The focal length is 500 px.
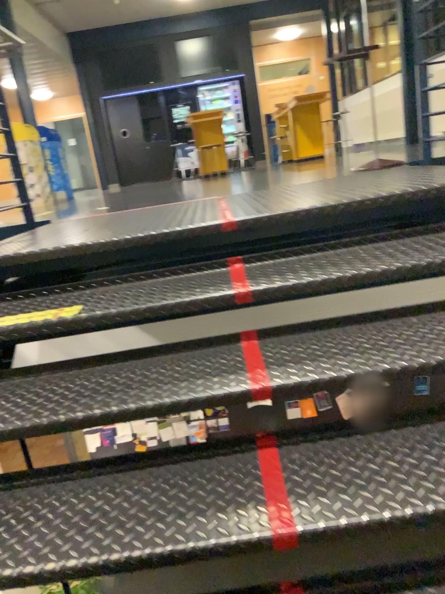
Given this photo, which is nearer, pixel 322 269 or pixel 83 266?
pixel 322 269

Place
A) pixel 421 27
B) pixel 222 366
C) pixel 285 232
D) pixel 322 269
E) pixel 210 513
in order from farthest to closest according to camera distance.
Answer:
pixel 421 27, pixel 285 232, pixel 322 269, pixel 222 366, pixel 210 513

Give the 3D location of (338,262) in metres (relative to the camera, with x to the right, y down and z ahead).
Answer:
(0.38, -0.09, 1.60)

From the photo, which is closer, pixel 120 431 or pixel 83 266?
pixel 120 431

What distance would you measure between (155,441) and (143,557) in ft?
1.03

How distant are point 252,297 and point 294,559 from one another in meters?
0.72

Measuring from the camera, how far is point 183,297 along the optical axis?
1.50 meters

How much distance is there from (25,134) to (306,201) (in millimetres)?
1763

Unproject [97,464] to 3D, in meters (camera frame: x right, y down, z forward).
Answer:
(-0.32, 0.44, 1.27)

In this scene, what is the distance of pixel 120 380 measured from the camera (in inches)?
54.5

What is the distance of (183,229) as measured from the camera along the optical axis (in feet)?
5.62

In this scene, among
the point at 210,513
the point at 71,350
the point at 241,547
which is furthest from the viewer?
the point at 71,350

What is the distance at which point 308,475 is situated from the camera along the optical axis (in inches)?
44.0

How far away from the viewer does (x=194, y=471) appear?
3.96 feet

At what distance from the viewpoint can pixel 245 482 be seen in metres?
1.13

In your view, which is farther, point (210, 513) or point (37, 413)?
point (37, 413)

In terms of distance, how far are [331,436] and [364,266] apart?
0.54 meters

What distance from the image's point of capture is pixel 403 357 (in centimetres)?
126

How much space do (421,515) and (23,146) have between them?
8.76 ft

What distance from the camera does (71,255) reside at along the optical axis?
1.77 meters

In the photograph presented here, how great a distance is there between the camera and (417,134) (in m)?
2.82

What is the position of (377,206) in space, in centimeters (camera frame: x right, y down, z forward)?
(56, -30, 178)

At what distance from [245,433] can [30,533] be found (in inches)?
21.3
